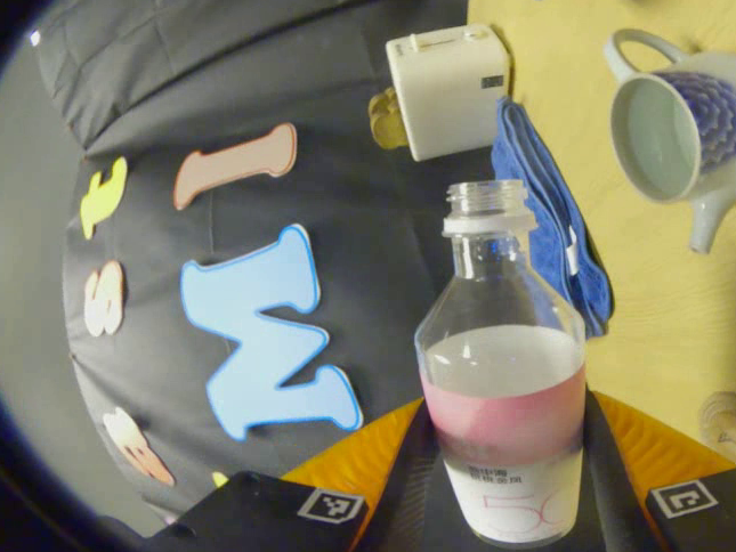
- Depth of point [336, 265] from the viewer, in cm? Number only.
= 64.8
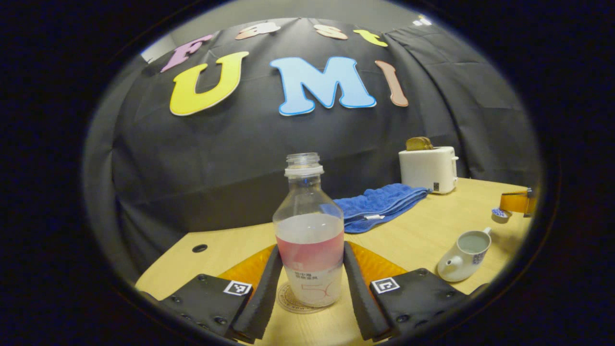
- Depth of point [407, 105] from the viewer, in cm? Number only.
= 59.9
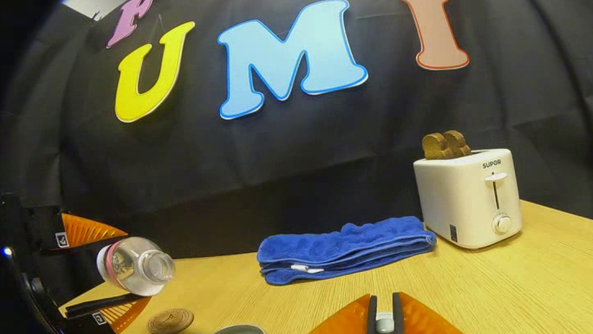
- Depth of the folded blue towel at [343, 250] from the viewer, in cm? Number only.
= 42.9
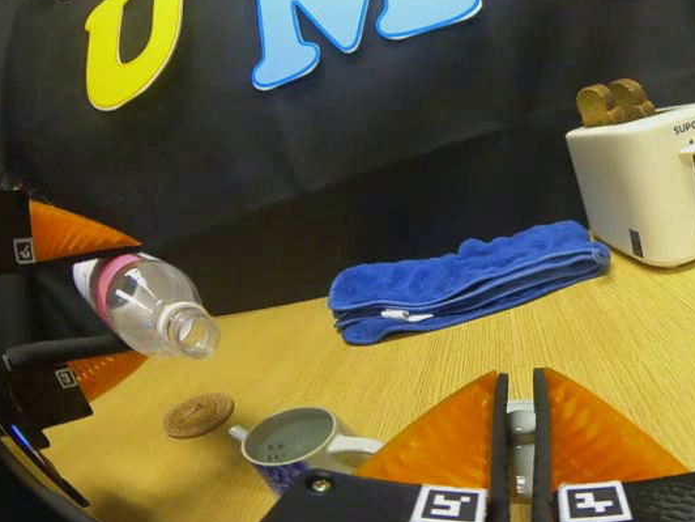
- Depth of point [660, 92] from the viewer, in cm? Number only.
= 45.0
